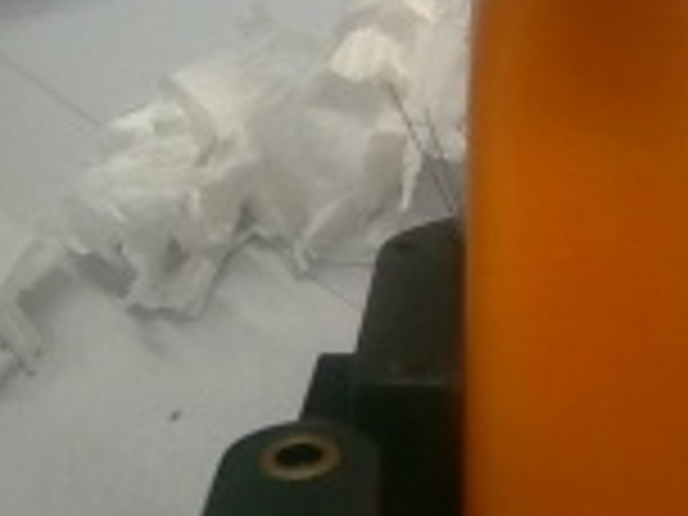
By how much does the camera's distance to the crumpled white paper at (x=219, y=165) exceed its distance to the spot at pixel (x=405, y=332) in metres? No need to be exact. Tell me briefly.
Roughly 0.16 m farther from the camera.
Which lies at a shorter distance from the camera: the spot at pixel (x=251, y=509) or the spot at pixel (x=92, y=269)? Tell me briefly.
the spot at pixel (x=251, y=509)
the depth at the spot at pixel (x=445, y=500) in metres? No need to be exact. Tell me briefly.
0.08 m.
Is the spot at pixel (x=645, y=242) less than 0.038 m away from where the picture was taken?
no
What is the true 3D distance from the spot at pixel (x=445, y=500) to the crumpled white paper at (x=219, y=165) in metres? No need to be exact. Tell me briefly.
Estimated: 0.18 m.
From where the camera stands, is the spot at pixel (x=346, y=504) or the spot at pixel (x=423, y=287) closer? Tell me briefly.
That would be the spot at pixel (x=346, y=504).
